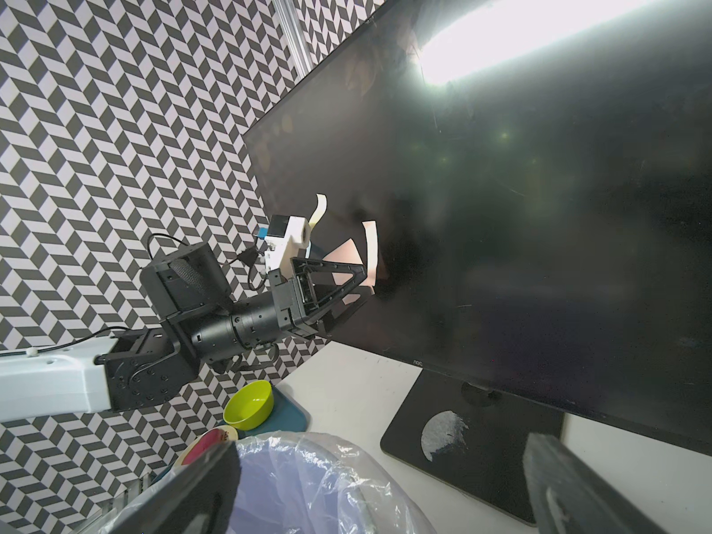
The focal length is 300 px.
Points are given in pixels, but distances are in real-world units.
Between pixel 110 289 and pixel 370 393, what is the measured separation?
20.85 inches

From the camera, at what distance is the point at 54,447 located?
1.782 ft

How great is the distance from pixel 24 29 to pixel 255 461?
67.5 centimetres

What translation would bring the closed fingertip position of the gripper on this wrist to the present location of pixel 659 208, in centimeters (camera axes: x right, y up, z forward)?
(17.8, 8.6, 8.9)

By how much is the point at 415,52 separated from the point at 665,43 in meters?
0.158

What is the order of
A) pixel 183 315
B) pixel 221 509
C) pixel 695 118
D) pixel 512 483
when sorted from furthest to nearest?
pixel 512 483
pixel 183 315
pixel 695 118
pixel 221 509

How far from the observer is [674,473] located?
35.0 cm

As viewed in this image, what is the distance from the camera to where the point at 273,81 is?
671 millimetres

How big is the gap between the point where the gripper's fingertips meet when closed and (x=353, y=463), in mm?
148

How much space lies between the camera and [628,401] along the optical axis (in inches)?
8.82

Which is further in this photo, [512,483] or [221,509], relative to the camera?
[512,483]

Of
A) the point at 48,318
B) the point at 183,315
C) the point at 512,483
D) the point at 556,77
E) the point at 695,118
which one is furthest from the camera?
the point at 48,318

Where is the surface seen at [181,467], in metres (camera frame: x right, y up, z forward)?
(-0.333, -0.356, 0.553)

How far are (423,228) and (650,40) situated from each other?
182mm

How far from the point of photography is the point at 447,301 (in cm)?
31.2

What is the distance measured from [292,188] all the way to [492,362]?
33.6cm

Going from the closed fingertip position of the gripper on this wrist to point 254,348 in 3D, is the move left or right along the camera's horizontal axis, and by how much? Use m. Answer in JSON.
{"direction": "left", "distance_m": 0.124}

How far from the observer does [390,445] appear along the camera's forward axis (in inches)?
18.68

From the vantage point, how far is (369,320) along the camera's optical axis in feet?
1.359

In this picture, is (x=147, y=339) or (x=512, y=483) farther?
(x=512, y=483)

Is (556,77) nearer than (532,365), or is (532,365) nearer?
(556,77)

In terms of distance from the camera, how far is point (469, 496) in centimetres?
38.9

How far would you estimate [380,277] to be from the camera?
1.221 feet

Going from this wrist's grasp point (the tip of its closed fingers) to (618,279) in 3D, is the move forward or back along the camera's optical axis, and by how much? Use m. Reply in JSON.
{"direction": "forward", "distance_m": 0.113}

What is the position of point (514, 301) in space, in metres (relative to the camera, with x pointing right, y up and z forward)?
(0.138, -0.028, 0.262)

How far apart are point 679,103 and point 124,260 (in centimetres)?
72.9

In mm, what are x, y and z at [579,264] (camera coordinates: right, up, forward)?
(162, 1, 220)
